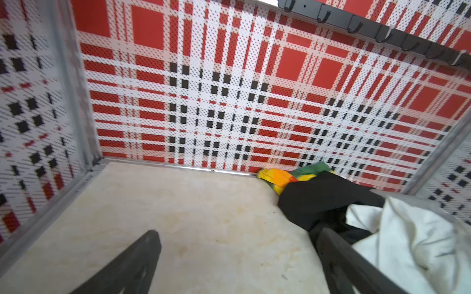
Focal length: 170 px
After a top-bottom mirror of this image, would the smaller black garment at pixel column 314, row 200 sit in the left or right half?
A) left B) right
Answer:
B) right
If the gripper is at the image centre, which way, left or right, must it move in the image to reach the cloth at pixel column 417, row 247?
A) right B) left
Answer:
A) right
If this image were split down the middle into two tiles, which tile would lack the part of the cloth at pixel column 417, row 247, right or left?
A) left B) right
Answer:
A) left
